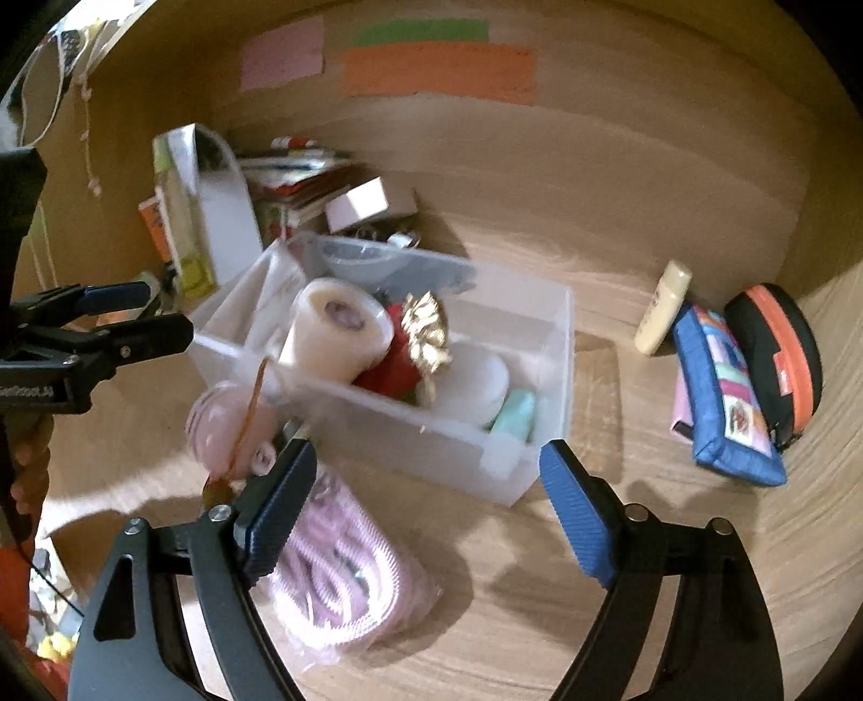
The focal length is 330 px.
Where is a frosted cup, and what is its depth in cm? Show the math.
Pixel: (337, 329)
Edge pixels: (290, 317), (387, 350)
Apparent size = √((387 − 290)² + (350 − 317)²) = 102 px
Physical size ≈ 6.3 cm
Depth = focal length × physical size ÷ apparent size = 330 × 6.3 ÷ 102 = 20.4 cm
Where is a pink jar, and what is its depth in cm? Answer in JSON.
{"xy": [224, 425], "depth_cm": 16.0}
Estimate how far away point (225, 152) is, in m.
0.215
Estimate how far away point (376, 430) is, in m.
0.176
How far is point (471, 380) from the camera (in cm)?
22.2
